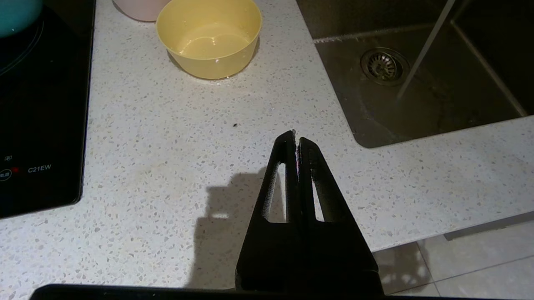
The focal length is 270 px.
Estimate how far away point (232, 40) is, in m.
0.347
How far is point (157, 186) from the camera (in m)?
0.268
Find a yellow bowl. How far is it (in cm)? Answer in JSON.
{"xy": [208, 28], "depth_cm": 34.9}
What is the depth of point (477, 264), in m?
0.946
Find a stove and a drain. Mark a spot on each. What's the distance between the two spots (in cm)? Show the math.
Stove: at (45, 53), depth ≈ 32.5 cm
Drain: at (382, 63), depth ≈ 62.0 cm
Gap across the image ≈ 54.2 cm
Depth gap = 62.0 - 32.5 = 29.5 cm
Straight-line distance = √(gap across the image² + depth gap²) = √(54.2² + 29.5²) = 61.7 cm
